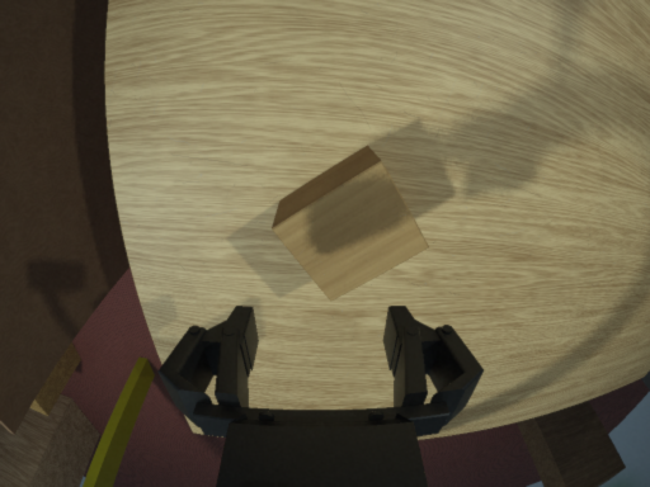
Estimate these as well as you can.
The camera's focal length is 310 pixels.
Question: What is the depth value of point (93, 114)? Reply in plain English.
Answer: Roughly 50.7 centimetres.

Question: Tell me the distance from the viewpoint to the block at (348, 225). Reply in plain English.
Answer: The camera is 17.3 centimetres from the block at (348, 225).

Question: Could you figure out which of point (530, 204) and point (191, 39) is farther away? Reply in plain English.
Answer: Point (530, 204) is deeper.

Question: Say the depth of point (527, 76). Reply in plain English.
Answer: Approximately 17.2 centimetres.

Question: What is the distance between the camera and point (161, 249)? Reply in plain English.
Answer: Estimated at 23.0 centimetres.

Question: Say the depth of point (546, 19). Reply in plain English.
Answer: The camera is 14.9 centimetres from point (546, 19).

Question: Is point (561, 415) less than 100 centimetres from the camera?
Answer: nope

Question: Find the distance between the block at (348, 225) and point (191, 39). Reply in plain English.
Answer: Straight line: 15.7 centimetres.

